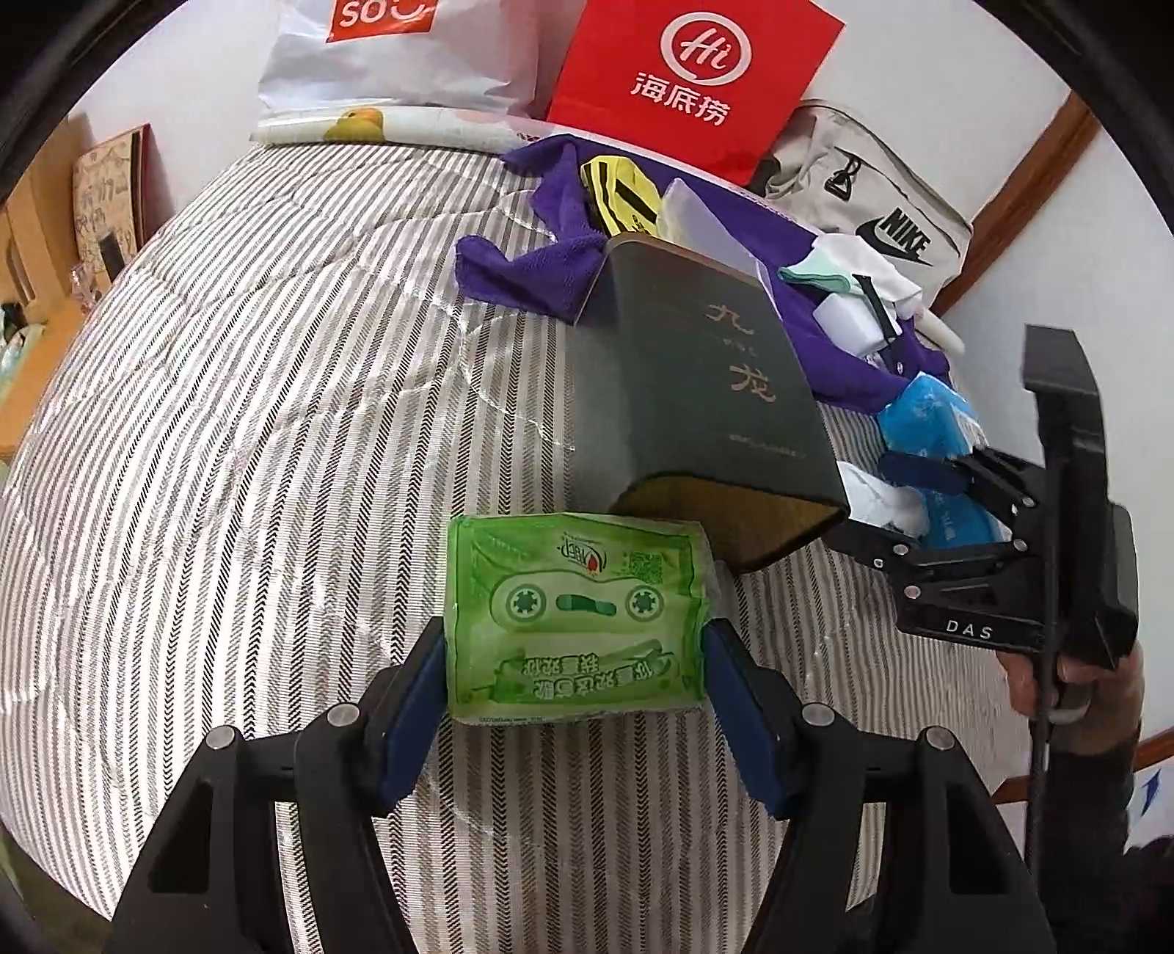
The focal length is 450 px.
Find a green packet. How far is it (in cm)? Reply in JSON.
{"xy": [569, 614], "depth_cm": 10.7}
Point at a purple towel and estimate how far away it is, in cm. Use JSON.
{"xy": [548, 279], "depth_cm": 18.1}
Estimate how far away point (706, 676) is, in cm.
10.9
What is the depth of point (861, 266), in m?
0.292
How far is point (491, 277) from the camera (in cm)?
18.6
